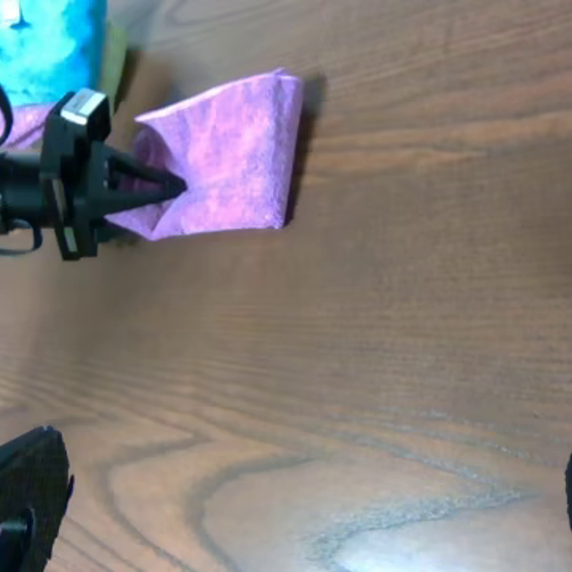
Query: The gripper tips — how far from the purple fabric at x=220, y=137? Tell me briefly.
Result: Close to 32.7 centimetres.
